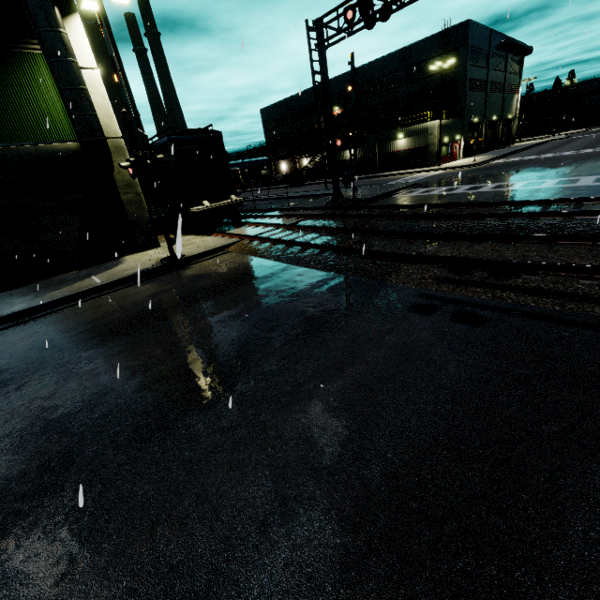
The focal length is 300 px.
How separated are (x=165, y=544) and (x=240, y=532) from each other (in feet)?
2.19

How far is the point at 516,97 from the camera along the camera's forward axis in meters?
51.7

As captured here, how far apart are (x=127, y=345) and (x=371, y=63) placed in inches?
2134

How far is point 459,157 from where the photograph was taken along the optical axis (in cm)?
4066

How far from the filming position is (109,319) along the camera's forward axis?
783 cm

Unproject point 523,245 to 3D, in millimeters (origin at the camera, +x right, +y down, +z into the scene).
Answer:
(5590, -1371, 7500)

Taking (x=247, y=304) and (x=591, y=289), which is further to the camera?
(x=247, y=304)

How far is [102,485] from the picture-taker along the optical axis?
3.27 metres

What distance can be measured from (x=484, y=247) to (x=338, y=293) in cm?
424

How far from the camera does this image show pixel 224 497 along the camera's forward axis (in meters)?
2.92

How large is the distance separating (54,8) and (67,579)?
15.9 m

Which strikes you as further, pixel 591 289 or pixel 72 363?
pixel 72 363

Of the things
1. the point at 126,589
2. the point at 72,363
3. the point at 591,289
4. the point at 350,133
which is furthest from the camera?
the point at 350,133

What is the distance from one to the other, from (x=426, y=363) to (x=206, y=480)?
123 inches

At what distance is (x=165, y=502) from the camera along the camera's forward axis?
9.77 feet

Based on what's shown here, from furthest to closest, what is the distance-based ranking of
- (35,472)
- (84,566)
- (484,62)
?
(484,62)
(35,472)
(84,566)

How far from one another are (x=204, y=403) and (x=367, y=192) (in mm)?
21470

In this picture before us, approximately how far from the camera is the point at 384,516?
2.55 meters

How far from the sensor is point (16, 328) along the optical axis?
8.32 meters

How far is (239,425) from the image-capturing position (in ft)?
12.3

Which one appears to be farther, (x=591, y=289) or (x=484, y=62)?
(x=484, y=62)

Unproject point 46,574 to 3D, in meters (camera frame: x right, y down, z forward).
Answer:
(-2.16, 2.34, 2.56)

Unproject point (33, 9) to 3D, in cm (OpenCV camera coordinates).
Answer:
(-883, -960, 993)
